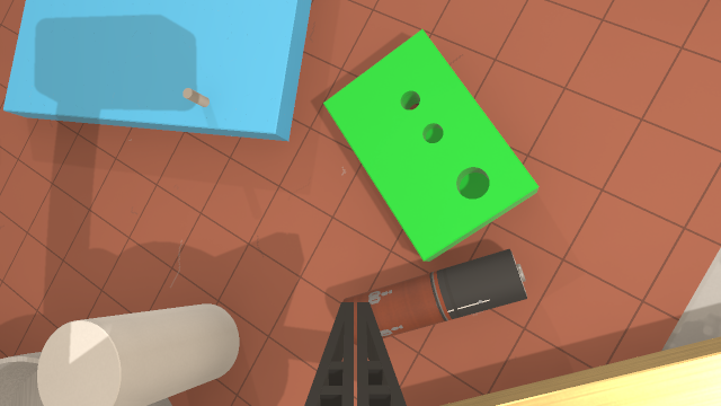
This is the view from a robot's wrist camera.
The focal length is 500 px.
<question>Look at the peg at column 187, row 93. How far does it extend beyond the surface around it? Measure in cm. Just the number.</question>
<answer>1.2</answer>
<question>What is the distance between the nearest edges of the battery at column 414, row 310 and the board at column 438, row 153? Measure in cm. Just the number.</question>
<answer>0.4</answer>
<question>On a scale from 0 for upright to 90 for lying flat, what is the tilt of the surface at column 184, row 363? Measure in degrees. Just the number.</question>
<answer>0</answer>
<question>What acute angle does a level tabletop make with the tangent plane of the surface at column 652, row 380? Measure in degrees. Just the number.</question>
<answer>0</answer>
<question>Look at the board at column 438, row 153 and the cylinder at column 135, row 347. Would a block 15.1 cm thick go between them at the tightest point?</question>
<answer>no</answer>
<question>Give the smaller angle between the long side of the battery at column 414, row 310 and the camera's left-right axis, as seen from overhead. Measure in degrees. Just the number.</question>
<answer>17</answer>
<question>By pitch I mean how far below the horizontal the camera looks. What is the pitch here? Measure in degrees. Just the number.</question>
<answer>72</answer>
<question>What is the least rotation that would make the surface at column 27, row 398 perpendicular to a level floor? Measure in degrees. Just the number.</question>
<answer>90</answer>
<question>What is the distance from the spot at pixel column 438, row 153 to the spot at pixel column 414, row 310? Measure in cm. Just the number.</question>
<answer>5.7</answer>
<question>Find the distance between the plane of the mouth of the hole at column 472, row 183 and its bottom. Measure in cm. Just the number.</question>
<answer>1.1</answer>
